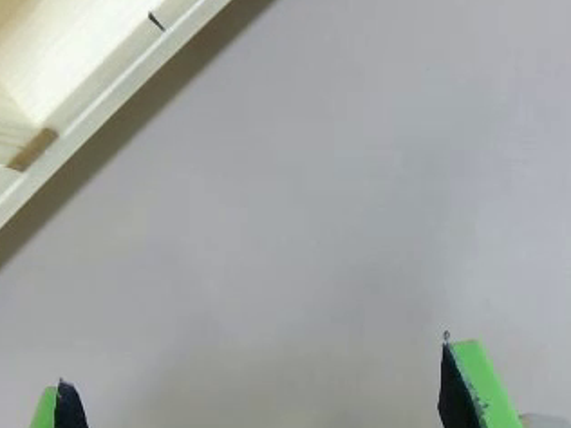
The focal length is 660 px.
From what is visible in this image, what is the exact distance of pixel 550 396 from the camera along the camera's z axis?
0.240 meters

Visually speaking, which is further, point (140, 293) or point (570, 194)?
point (140, 293)

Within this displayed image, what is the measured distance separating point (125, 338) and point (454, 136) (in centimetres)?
15.8

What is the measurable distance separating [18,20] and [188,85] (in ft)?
0.268

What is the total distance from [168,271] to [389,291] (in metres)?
0.090

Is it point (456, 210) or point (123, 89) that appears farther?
point (456, 210)

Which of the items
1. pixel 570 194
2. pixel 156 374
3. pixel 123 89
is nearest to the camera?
pixel 123 89

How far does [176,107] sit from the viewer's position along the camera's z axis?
10.55 inches

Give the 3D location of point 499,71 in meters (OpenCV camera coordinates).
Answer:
(0.087, -0.056, 0.249)

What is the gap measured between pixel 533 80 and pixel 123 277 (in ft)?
0.613

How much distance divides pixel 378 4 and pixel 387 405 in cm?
16.0

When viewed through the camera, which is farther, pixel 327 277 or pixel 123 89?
pixel 327 277

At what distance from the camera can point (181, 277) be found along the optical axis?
0.868ft

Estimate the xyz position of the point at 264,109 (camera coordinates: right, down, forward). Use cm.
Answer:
(-0.8, -4.2, 26.2)

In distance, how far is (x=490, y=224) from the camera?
9.74 inches

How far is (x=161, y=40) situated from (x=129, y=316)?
11.8 cm

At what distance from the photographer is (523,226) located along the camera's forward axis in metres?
0.245

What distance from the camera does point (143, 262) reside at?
267mm

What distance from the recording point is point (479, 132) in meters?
0.250

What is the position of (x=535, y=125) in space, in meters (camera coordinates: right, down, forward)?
(0.100, -0.034, 0.246)

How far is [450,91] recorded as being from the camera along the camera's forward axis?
252 mm

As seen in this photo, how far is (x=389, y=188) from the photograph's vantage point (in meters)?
0.254

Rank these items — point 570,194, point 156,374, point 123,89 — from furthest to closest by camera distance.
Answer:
point 156,374
point 570,194
point 123,89
